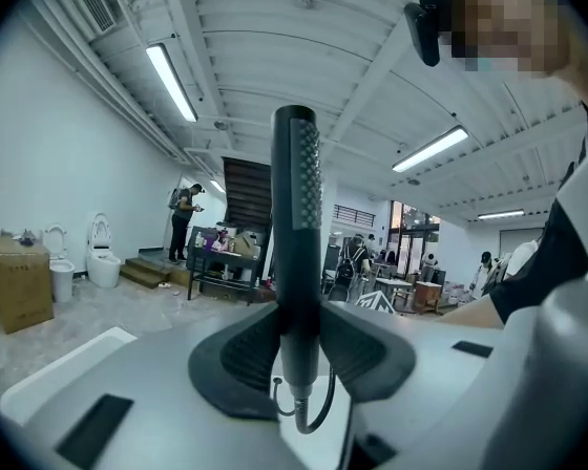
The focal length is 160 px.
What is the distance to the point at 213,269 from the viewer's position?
272.7 centimetres

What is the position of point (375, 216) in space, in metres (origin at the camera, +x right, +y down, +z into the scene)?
(3.518, -0.774, 6.333)

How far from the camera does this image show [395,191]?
3.179 meters

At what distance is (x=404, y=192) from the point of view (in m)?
3.203

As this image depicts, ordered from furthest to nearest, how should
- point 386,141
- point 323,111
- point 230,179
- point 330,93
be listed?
point 230,179 > point 386,141 > point 323,111 > point 330,93

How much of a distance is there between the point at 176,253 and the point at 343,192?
6056 millimetres

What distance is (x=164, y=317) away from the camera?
147.7 centimetres

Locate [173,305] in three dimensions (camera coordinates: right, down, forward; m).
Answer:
(-1.658, 0.999, 1.791)

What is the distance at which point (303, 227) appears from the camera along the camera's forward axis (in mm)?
85

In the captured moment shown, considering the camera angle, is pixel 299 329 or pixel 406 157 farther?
pixel 406 157

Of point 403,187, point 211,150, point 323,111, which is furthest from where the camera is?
point 403,187

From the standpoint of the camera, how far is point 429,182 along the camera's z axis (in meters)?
2.369

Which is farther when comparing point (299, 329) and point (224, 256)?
point (224, 256)

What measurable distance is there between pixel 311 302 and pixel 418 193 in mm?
4241

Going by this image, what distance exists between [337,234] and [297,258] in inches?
249.25

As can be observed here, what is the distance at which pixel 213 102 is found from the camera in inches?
56.75

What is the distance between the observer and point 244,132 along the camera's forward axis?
7.612ft

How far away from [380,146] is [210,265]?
137.25 inches

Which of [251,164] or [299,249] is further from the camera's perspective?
[251,164]

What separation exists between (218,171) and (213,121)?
6.948 ft

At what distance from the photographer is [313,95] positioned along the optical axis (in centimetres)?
141.2

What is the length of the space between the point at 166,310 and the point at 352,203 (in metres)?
6.594

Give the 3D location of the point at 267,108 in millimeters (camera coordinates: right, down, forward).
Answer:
(-361, -1673, 1719)
